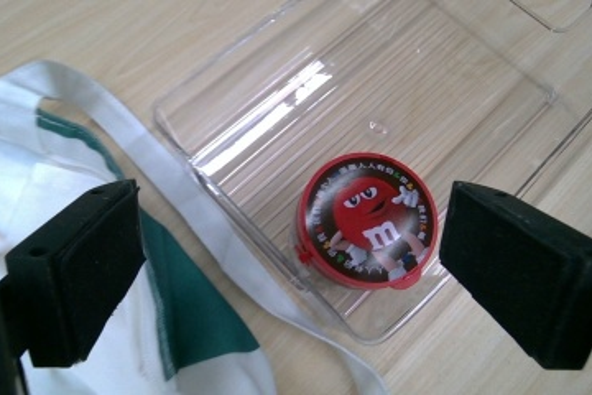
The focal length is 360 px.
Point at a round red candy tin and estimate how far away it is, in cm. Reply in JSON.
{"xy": [367, 208], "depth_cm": 16.5}
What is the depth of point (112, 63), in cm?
27.7
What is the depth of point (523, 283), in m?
0.073
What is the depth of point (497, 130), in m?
0.267
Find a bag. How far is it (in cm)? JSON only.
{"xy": [10, 160], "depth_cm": 20.3}
